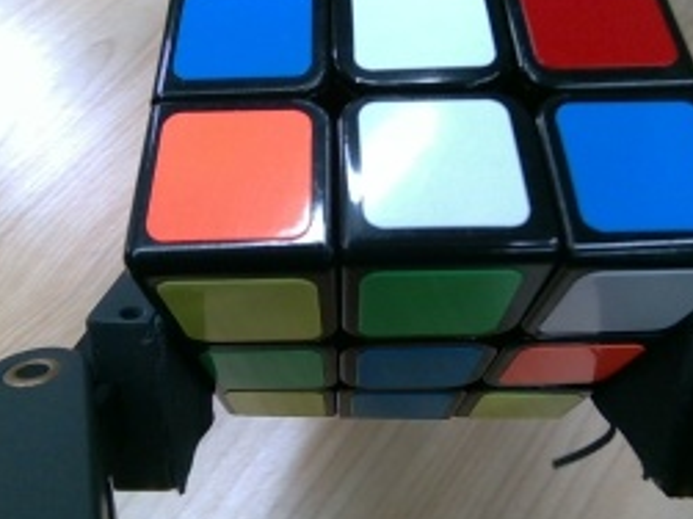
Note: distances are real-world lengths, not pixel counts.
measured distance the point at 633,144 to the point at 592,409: 9 centimeters.
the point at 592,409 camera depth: 14 centimeters.
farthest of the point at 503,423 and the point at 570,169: The point at 503,423.
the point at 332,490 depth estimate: 13 centimeters.
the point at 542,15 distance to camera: 7 centimeters.
